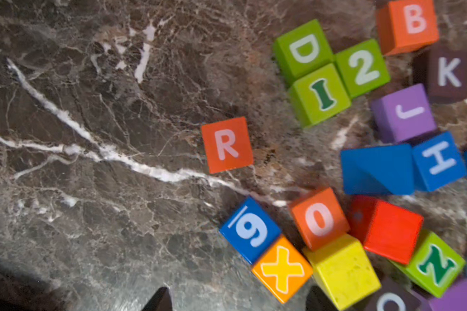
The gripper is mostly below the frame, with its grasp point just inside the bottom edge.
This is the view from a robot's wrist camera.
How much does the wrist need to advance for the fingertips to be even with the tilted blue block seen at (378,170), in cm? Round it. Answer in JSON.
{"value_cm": 7}
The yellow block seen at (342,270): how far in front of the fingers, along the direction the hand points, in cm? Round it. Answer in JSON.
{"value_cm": 4}
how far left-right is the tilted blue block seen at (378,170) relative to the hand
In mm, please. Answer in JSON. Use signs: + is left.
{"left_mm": -91}
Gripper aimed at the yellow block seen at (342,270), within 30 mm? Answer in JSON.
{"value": false}
